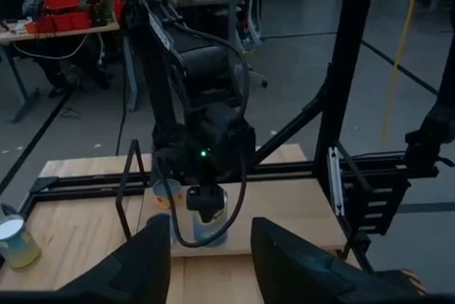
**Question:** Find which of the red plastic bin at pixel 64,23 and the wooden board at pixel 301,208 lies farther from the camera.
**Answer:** red plastic bin

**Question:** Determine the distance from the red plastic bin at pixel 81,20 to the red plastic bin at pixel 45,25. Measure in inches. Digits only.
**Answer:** 12.3

